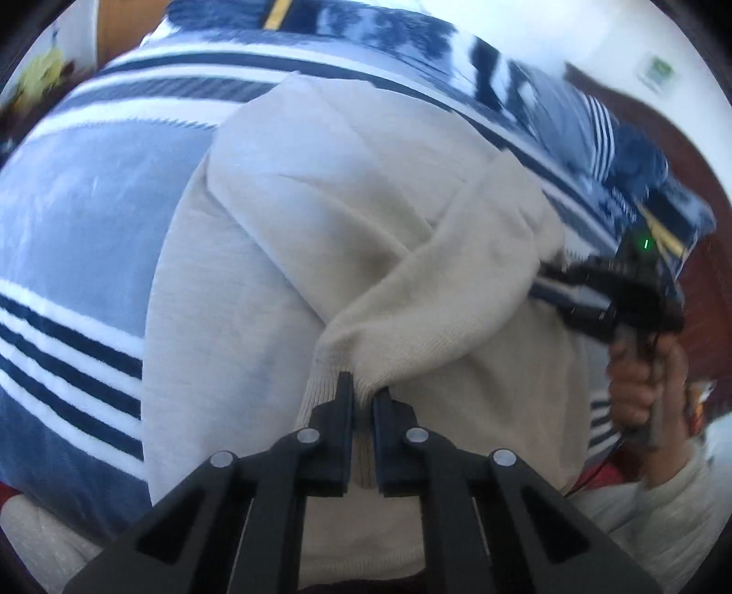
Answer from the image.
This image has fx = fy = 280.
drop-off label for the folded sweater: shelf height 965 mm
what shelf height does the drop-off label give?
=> 965 mm
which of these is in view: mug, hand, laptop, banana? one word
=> hand
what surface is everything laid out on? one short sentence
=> It's laid out on a bed with a blue, white and dark striped cover.
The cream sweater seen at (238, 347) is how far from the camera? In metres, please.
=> 0.155 meters
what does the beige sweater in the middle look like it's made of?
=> soft knitted fabric
